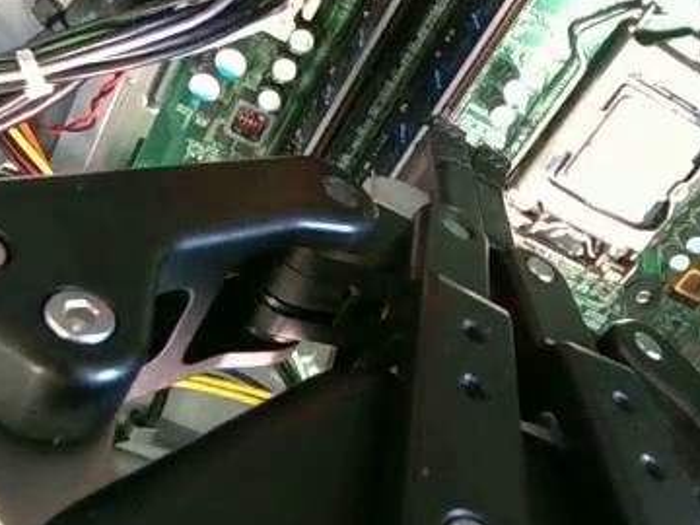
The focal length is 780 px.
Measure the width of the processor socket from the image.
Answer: Something like 6.3 cm.
